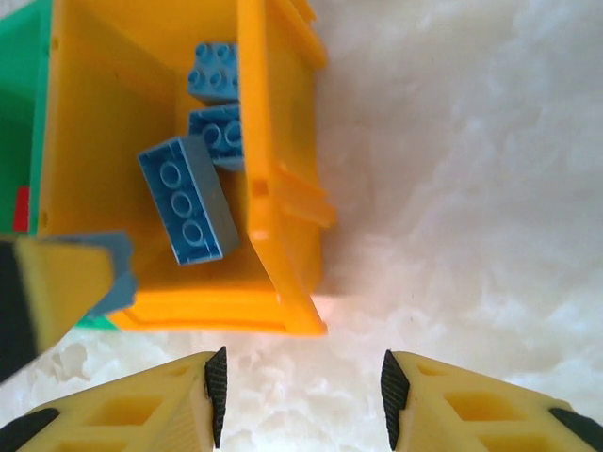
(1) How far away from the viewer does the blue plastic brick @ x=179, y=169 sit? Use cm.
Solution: Approx. 18.8 cm.
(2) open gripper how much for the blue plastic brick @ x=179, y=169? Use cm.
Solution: Approx. 3.5 cm.
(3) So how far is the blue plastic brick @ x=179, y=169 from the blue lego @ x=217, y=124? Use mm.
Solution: Approx. 37 mm.
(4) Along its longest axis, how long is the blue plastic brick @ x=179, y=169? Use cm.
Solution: Approx. 6.4 cm.
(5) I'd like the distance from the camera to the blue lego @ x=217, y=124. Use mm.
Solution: Approx. 206 mm.
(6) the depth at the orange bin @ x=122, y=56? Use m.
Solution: Approx. 0.210 m.
